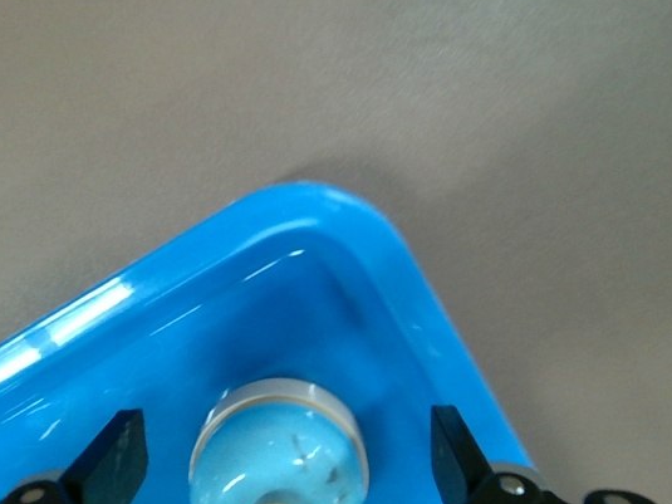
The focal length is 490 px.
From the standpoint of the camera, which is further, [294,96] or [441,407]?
[294,96]

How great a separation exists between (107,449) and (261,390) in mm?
59

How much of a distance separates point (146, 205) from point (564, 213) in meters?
0.153

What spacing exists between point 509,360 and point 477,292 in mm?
30

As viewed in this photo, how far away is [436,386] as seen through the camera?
155 mm

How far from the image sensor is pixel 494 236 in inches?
7.13

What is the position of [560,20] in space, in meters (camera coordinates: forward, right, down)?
(0.171, 0.079, -0.082)

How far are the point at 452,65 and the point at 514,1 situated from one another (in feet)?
0.101

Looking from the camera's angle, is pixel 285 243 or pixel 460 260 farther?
pixel 460 260

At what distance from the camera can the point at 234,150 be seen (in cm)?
17.2

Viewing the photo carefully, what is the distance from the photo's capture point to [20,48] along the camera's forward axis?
0.537ft

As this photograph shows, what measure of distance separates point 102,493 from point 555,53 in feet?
0.644

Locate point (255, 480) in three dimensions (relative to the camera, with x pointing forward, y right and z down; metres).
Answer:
(0.149, -0.025, 0.070)

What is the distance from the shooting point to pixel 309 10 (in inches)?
6.57

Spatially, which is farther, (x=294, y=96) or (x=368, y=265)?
(x=294, y=96)

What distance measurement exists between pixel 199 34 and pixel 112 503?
14.8 cm

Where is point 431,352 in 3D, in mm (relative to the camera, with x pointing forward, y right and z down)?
(152, 29, 31)

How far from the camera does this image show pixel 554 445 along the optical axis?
194 millimetres

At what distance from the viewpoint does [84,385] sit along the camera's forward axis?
176 millimetres

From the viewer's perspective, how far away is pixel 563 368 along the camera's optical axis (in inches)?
7.47

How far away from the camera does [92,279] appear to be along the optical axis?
17.6cm
